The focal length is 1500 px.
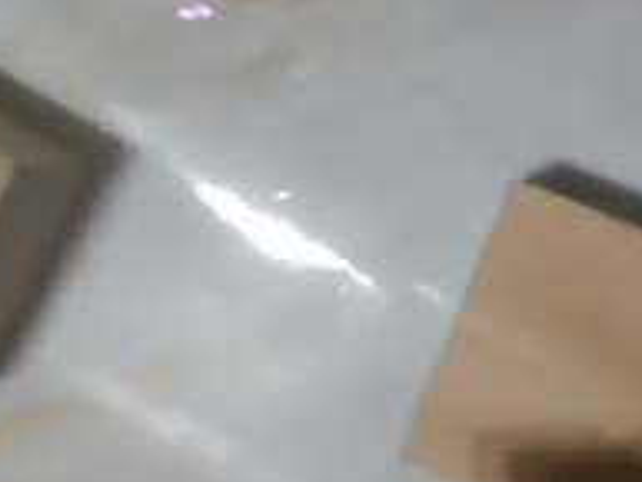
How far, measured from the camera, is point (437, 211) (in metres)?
0.342

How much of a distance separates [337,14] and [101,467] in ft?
0.385

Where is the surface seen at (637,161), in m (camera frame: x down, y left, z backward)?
(-0.018, -0.071, -0.337)

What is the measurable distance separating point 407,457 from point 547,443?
27mm

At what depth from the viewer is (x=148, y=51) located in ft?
1.147

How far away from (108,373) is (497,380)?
10.6 cm

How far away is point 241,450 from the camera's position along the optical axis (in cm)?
34.9

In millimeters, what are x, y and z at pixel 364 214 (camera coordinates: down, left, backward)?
(-6, -10, -344)

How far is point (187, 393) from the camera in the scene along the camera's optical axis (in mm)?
350

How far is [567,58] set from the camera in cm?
33.8

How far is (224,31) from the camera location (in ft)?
1.140

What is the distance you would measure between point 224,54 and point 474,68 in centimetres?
5.6

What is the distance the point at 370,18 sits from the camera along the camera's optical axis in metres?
0.343

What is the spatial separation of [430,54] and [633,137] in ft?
0.162

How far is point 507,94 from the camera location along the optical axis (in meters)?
0.340

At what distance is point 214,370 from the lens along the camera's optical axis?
34.9 cm

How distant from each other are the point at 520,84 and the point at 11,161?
0.374 ft

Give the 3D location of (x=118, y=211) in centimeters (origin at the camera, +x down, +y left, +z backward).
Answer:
(-0.7, 4.6, -35.1)
